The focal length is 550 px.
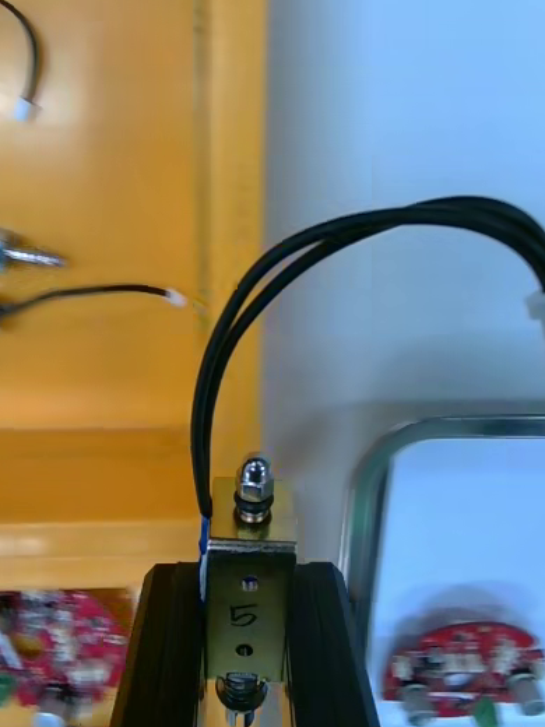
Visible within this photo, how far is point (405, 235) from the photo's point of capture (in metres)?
0.24

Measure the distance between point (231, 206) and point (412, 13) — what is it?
0.12m

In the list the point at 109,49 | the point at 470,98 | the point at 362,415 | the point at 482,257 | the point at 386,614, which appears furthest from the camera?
the point at 386,614

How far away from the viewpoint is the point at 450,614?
1.057 ft

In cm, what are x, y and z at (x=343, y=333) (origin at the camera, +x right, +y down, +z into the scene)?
(3.3, -1.4, 25.8)

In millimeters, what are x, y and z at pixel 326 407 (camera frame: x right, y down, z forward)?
(26, 21, 271)

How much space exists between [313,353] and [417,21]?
5.78 inches

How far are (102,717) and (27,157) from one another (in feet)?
1.01

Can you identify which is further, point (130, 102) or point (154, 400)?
point (154, 400)

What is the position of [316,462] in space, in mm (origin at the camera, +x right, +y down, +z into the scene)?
(22, 49, 281)

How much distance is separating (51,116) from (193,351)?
4.56 inches

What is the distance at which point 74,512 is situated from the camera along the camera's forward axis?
0.21m

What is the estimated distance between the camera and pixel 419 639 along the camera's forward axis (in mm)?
316

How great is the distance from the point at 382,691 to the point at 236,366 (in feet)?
0.83

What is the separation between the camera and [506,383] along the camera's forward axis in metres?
0.28

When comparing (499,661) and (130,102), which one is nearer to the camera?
(130,102)

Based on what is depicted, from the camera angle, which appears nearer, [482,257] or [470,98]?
[470,98]

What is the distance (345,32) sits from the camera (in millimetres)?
213

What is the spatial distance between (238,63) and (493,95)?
0.13m

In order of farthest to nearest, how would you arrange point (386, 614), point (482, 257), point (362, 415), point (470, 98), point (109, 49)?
point (386, 614) > point (362, 415) > point (482, 257) > point (470, 98) > point (109, 49)

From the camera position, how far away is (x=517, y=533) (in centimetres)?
30.7

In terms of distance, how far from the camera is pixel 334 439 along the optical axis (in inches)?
10.94

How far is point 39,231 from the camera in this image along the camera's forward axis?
22.5 cm
